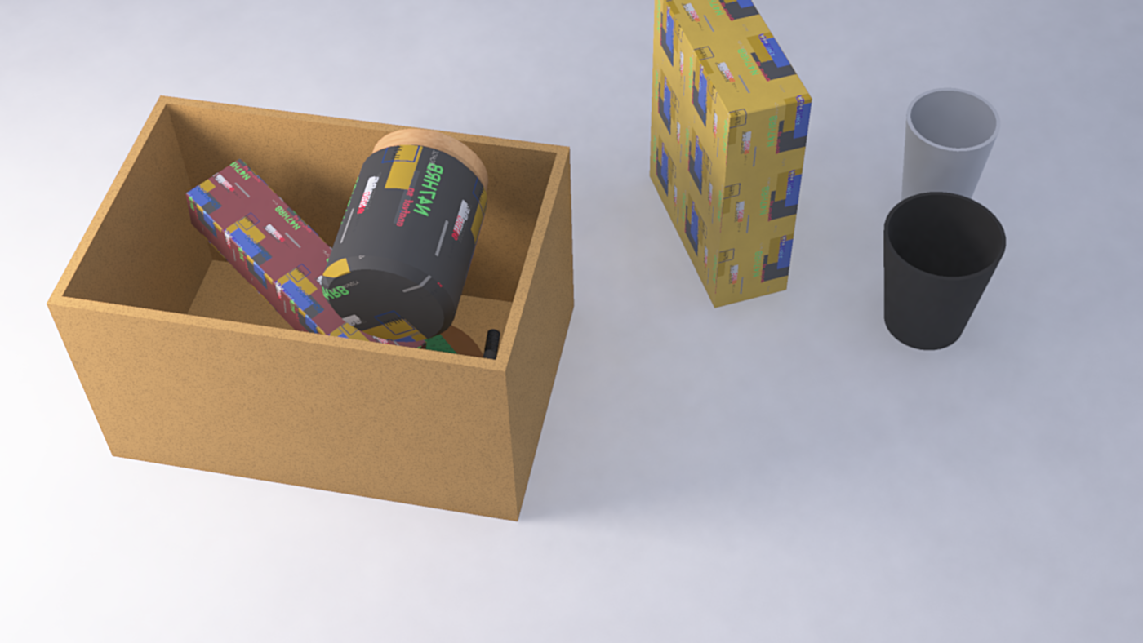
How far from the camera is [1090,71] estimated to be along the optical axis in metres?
1.355

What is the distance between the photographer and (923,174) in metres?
1.177

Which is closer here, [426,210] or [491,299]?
[426,210]

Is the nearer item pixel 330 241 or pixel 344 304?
pixel 344 304

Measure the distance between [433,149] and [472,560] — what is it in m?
0.280

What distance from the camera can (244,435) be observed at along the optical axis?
105.3 centimetres

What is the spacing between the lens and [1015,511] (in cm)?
106.6

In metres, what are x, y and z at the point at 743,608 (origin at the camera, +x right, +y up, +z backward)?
(0.114, -0.190, -1.021)

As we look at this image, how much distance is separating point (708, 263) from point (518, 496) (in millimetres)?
246

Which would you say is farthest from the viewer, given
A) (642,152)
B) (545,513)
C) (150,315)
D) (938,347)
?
(642,152)

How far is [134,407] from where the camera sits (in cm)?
105.3

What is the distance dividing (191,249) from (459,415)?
31.8 centimetres

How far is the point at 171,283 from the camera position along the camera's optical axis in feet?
3.785

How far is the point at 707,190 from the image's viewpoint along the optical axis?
1128 mm

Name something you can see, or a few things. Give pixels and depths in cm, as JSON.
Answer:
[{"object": "box", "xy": [727, 144], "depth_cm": 105.4}]

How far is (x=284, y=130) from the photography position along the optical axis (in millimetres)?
1096

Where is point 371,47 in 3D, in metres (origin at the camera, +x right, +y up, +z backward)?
(-0.181, 0.248, -1.394)

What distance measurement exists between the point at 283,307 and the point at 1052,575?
1.810 ft
